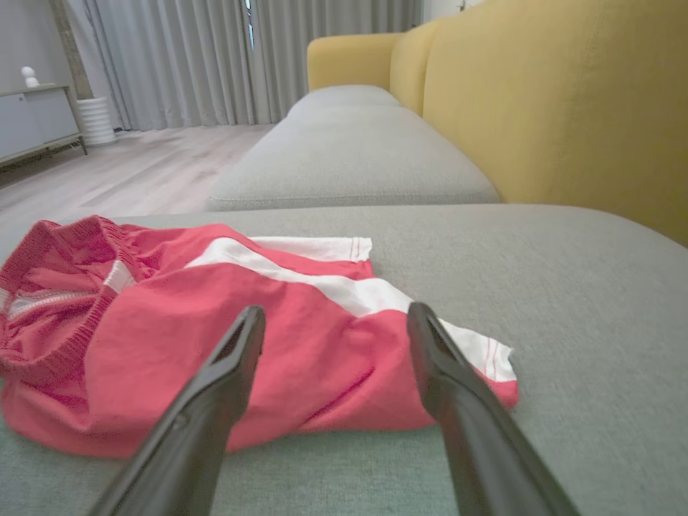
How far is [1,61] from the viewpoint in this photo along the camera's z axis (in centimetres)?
231.6

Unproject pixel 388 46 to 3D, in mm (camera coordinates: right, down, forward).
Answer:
(297, -1434, 2513)

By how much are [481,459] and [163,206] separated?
1.799 meters

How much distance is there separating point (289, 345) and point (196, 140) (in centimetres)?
318.8

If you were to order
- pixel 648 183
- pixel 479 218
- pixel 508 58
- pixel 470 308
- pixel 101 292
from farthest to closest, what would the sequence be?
pixel 508 58 > pixel 648 183 > pixel 479 218 > pixel 470 308 > pixel 101 292

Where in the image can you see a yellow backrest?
(588,94)

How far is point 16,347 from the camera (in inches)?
8.23

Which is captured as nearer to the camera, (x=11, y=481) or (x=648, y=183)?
(x=11, y=481)

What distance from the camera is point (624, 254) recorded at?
341 millimetres

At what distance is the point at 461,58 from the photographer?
1.018 m

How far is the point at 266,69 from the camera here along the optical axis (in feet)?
11.228

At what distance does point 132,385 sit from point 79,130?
3.243m

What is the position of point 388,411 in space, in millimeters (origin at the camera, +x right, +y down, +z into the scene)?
(21, 73, 164)

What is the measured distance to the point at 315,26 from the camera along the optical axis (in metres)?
3.273

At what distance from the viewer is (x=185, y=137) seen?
3088 mm

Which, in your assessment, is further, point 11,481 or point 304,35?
point 304,35

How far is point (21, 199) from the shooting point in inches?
70.59

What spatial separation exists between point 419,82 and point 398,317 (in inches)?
64.09
